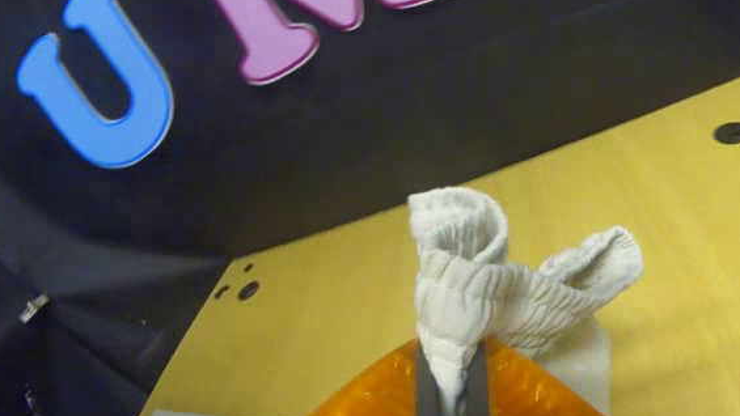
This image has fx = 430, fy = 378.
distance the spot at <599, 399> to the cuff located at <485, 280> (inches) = 9.9
